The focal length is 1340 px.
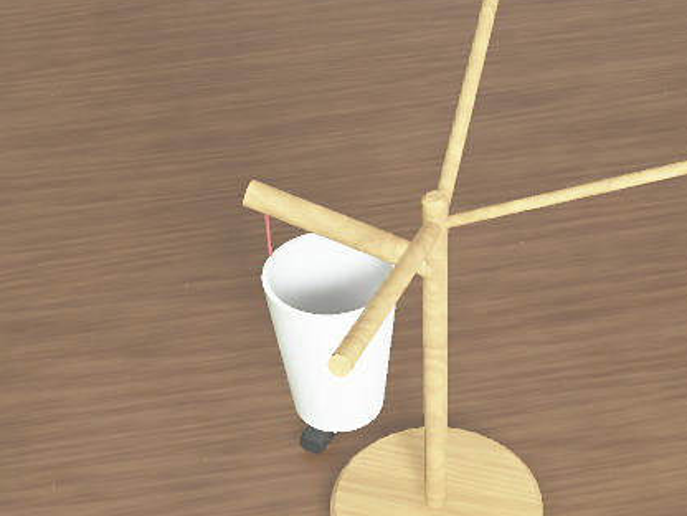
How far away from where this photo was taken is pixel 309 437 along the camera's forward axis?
0.777 metres

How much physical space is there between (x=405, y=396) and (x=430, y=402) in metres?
0.139

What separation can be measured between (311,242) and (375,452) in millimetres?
157

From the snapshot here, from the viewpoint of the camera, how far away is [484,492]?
735mm

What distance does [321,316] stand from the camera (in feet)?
2.023

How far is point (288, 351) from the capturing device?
2.123 feet

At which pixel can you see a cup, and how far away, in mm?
(311, 339), 628 mm

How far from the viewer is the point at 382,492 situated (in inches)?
29.09

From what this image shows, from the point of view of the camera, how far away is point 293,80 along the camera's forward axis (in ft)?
3.615

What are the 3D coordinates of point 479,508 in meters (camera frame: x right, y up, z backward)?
(0.074, -0.137, -0.726)

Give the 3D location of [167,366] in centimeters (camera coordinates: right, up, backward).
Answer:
(-11.1, -6.8, -84.6)

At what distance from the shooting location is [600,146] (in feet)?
3.310

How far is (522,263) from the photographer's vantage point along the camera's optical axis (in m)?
0.907
